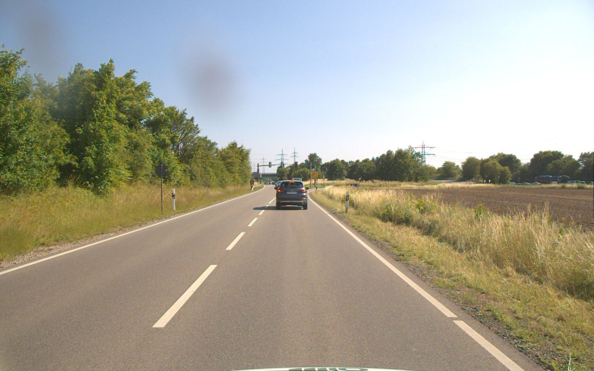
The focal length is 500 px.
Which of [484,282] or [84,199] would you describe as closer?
[484,282]

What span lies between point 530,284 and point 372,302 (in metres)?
3.05

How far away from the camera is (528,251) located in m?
9.63

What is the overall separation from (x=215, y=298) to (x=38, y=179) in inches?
574

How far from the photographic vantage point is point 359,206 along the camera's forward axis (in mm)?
29511

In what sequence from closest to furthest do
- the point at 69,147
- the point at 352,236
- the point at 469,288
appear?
1. the point at 469,288
2. the point at 352,236
3. the point at 69,147

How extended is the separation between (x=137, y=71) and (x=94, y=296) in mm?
30084

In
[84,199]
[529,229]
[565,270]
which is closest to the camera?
[565,270]

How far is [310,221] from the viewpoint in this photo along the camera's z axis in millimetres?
19434

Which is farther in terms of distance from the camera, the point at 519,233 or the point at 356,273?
the point at 519,233

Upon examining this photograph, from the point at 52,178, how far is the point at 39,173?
1.33 m

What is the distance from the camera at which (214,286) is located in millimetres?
7301

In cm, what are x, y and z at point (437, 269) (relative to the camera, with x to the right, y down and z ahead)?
(246, 149, 904)

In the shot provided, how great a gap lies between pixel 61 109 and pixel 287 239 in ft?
70.1

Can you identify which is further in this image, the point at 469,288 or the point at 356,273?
the point at 356,273

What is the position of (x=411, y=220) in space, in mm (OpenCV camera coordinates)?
(4082, 1353, 18593)

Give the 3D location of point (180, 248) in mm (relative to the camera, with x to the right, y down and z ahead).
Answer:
(-2771, 1434, 11398)

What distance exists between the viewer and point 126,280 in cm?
773

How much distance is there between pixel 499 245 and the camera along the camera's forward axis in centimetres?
1098

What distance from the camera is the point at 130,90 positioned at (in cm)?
3432

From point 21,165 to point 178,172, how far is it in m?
21.2

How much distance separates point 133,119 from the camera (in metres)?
34.9

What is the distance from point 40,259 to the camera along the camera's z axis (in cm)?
961
